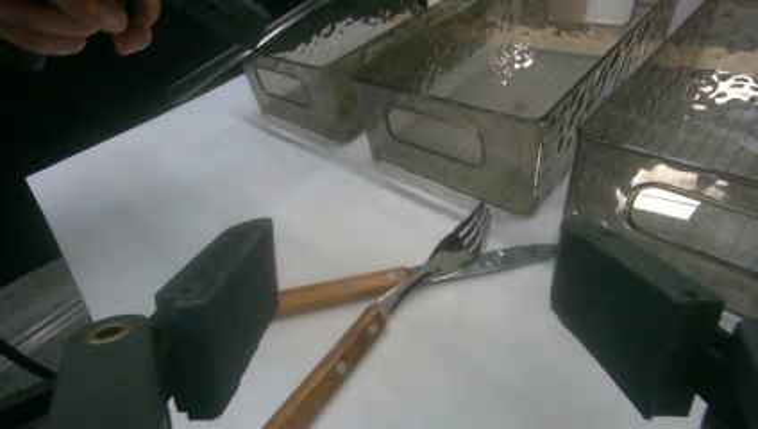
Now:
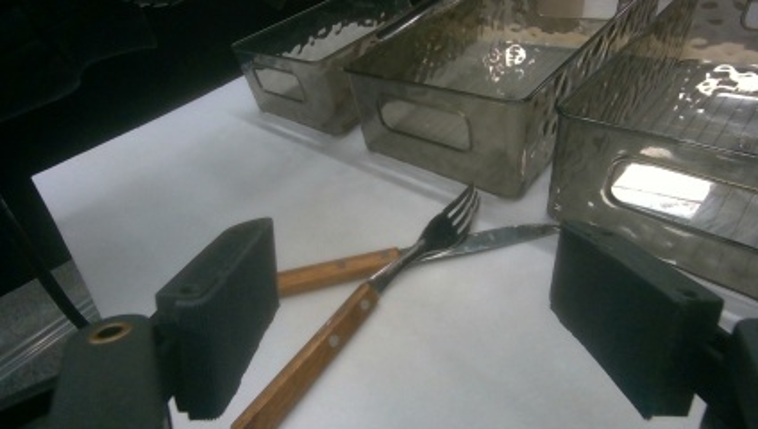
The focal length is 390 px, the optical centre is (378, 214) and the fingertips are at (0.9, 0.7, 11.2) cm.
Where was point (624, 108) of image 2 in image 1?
[640, 122]
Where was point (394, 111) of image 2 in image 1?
[400, 120]
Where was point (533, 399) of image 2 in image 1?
out of view
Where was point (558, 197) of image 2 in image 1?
[573, 217]
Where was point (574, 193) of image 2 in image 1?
[589, 212]
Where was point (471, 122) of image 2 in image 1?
[483, 137]
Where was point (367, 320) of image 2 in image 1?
[375, 344]
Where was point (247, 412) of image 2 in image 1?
out of view
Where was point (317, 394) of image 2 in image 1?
[324, 423]
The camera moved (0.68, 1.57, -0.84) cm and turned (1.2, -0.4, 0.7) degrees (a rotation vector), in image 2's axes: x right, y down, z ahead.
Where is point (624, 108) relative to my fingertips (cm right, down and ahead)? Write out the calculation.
In image 1: (640, 122)
Lens distortion: small
Corrected for the turn = (640, 122) rotated by (-1.2, 0.4, -0.7) degrees = (642, 127)
Disparity in y = 127 - 108 = 19 px
Pixels from centre = 127 - 214 = -87 px
Depth = (focal length × move down - pixels from centre × move ahead) / disparity = (390 × 1.57 - (-87) × (-0.84)) / 19 = (612.3 - 73.08) / 19 = 539.22 / 19 = 28.4 cm
Right of the camera ≈ 18.1 cm
Down from the camera ≈ -7.8 cm
From the fingertips = (right, down, depth) - fingertips = (18.1, -7.8, 28.4) - (0.9, 0.7, 11.2) = (17.2, -8.5, 17.2) cm
Would closing now pinch that exact spot? no
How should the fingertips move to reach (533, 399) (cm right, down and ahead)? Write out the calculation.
In image 1: out of view, so can't triangulate
Estimated depth ≈ 17.5 cm
Right of the camera = (x - centre x) × depth / focal length = (533 - 378) × 17.5 / 390 = 7.0 cm
Down from the camera = (y - centre y) × depth / focal length = (399 - 214) × 17.5 / 390 = 8.3 cm
From the fingertips = (right, down, depth) - fingertips = (7.0, 8.3, 17.5) - (0.9, 0.7, 11.2) = (6.1, 7.6, 6.3) cm
Would closing now pinch that exact spot? no
